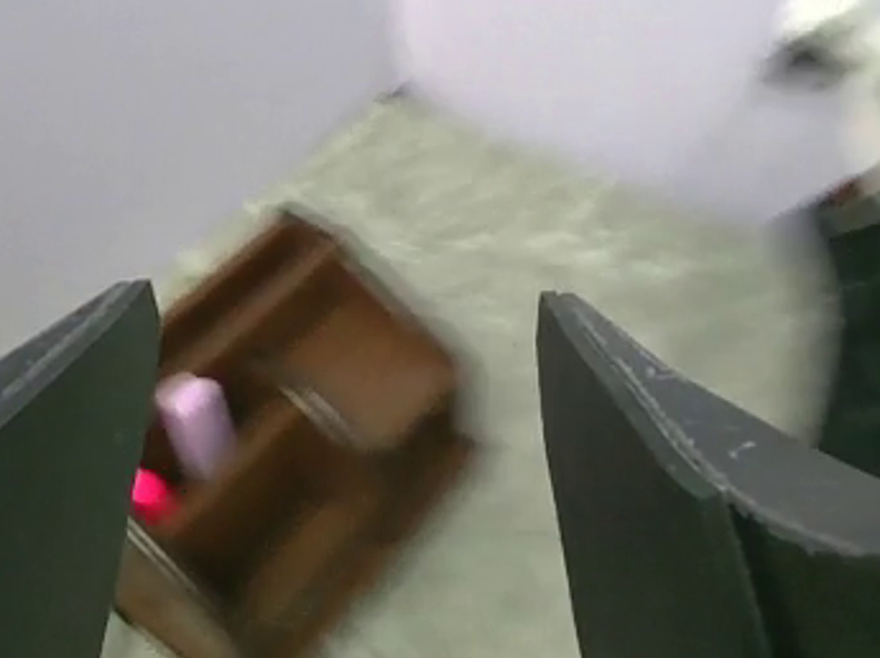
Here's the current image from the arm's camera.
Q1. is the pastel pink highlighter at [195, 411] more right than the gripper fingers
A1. No

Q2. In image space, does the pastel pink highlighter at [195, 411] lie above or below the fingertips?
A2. Below

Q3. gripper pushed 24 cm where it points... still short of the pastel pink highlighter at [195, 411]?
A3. No

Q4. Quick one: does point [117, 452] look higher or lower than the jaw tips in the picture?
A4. Lower

